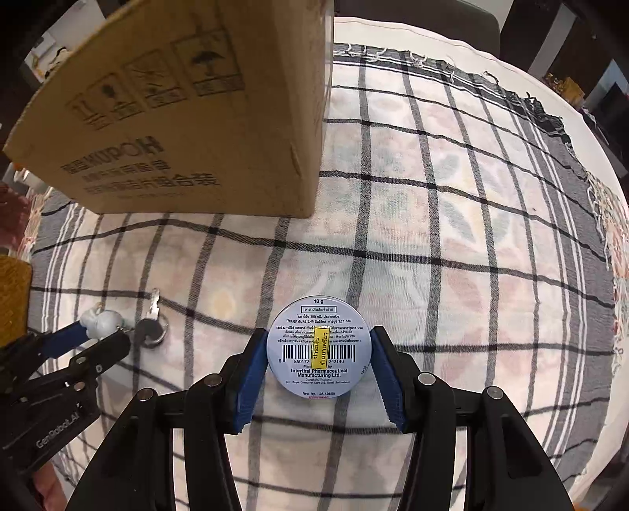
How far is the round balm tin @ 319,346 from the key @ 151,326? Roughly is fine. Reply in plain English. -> Close to 13 centimetres.
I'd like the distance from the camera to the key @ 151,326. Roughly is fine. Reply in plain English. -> 14 centimetres or so.
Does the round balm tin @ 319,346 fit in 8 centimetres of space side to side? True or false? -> true
